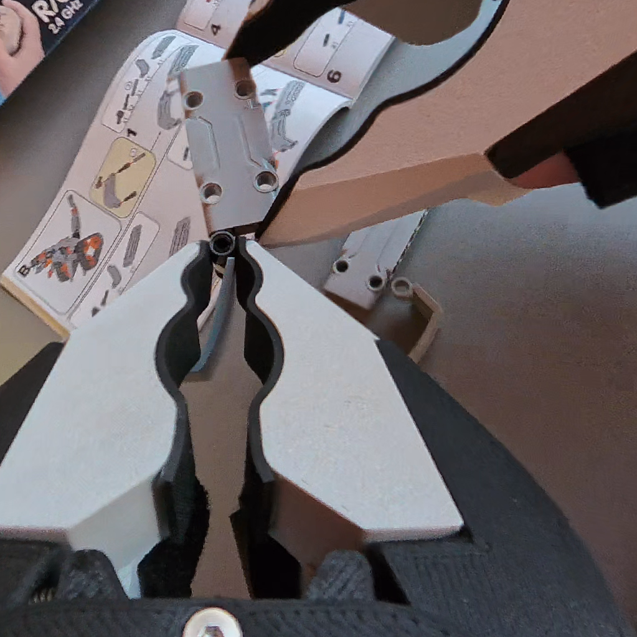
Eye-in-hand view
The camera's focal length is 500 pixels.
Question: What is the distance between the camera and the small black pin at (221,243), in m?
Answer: Approximately 0.14 m.

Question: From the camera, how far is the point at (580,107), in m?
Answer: Approximately 0.10 m.

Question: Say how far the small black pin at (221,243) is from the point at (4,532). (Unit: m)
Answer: Approximately 0.10 m.

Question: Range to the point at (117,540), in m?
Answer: Approximately 0.07 m.

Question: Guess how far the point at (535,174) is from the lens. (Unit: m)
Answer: Approximately 0.12 m.

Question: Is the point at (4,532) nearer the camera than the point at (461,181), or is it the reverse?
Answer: The point at (4,532).

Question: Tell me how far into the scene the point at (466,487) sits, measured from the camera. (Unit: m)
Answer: Approximately 0.08 m.

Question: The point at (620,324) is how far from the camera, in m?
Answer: Approximately 0.21 m.

